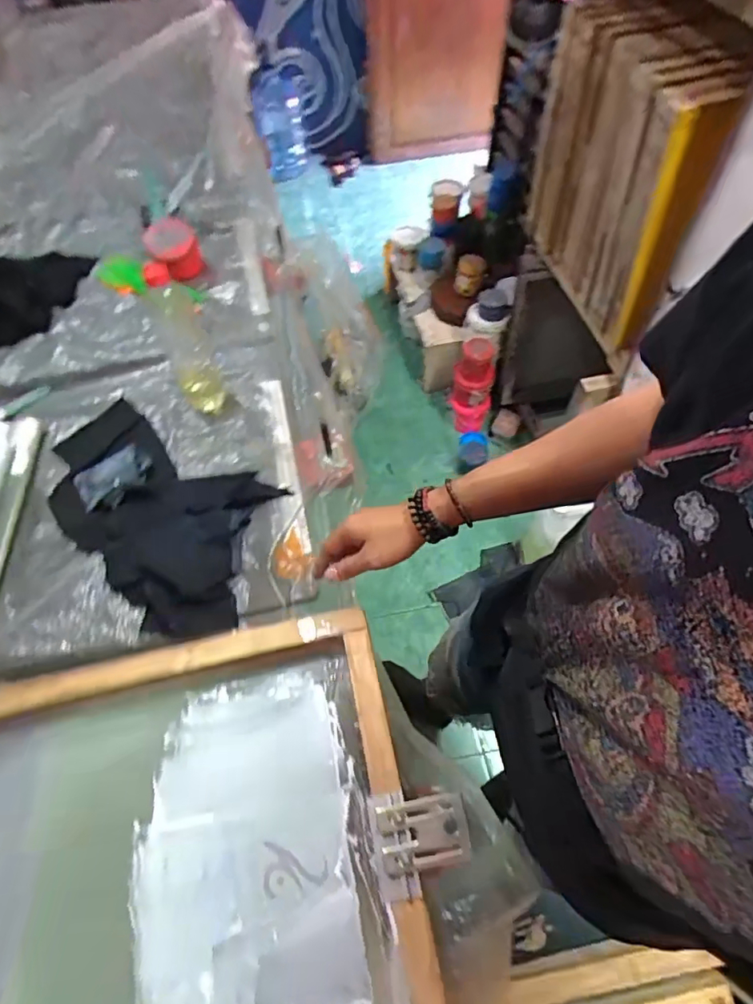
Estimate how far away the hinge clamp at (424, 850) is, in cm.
46.6
